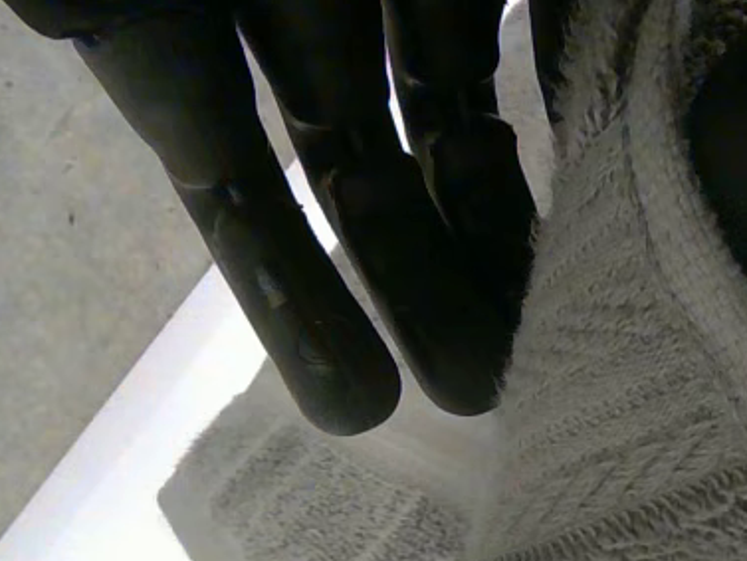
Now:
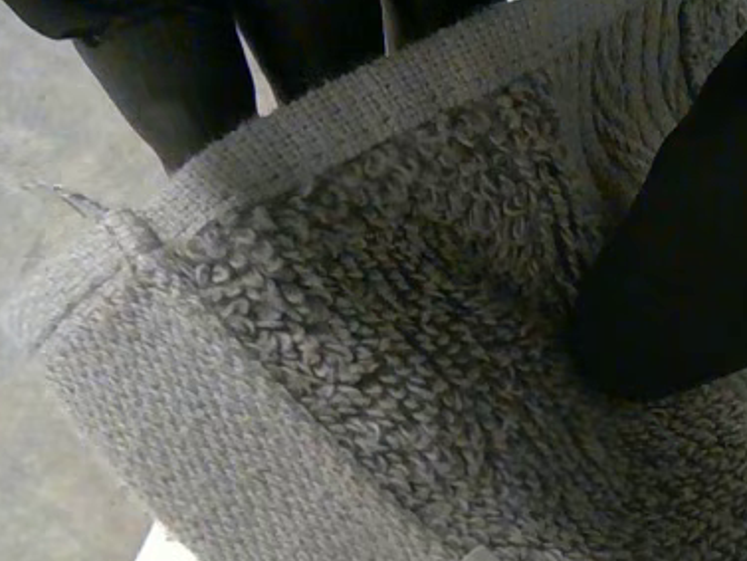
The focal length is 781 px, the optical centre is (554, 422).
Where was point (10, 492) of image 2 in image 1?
[7, 323]
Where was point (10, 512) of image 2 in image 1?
[5, 340]
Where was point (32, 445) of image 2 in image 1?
[33, 286]
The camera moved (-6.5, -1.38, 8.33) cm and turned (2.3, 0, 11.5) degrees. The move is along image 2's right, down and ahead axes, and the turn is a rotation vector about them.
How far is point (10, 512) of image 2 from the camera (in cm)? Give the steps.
Same point in image 1: (5, 340)
Lens distortion: too large to triangulate
Depth by eye ≈ 50.6 cm
